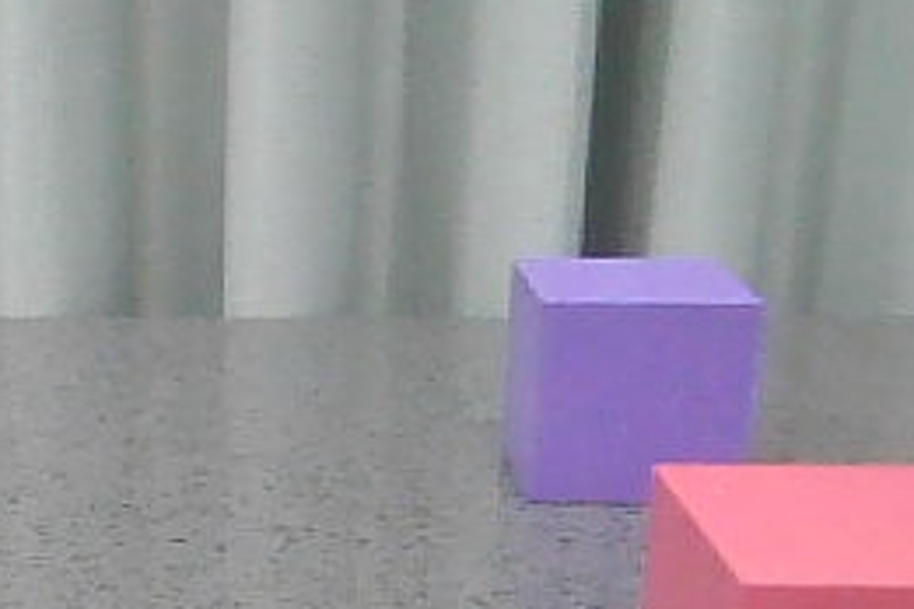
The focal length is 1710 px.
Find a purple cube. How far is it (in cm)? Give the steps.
Position in the image: (632, 348)
Endpoints: (509, 381), (758, 381)
Apparent span = 758 - 509 = 249 px
Real span: about 6.9 cm
Depth = focal length * real span / apparent span = 1710 * 6.9 / 249 = 47.4 cm
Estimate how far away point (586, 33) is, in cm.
68.1
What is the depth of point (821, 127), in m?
0.728
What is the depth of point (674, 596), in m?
0.322
